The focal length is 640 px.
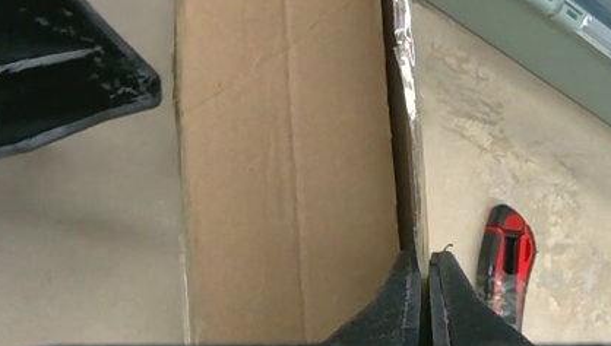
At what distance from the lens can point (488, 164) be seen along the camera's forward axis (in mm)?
442

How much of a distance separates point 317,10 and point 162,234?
214 millimetres

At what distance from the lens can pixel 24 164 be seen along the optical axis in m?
0.345

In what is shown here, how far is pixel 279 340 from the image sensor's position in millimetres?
171

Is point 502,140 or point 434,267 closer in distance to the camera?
point 434,267

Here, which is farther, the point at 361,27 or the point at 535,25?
the point at 535,25

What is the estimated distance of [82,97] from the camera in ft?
0.741

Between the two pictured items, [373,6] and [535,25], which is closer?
[373,6]

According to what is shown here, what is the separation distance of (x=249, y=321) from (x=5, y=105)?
0.097 metres

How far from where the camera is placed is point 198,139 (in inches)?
6.91

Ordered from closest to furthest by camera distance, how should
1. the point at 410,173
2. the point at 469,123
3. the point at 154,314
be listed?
the point at 410,173
the point at 154,314
the point at 469,123

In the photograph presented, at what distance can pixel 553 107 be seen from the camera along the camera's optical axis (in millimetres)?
467

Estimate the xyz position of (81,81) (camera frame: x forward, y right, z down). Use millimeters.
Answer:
(224, -71, -30)

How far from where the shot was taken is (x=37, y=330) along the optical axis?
1.121ft

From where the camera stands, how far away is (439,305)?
10.4cm

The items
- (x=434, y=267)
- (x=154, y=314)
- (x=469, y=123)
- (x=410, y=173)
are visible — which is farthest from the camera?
(x=469, y=123)

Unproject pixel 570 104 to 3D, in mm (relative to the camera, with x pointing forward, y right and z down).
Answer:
(473, 209, -54)

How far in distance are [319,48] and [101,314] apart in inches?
8.93

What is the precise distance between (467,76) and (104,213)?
0.817 feet

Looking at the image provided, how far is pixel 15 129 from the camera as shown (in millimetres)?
205

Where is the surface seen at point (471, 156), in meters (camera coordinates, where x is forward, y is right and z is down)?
(0.437, 0.117, -0.011)

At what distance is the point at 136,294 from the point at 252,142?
0.208m

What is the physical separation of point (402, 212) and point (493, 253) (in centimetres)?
27.2
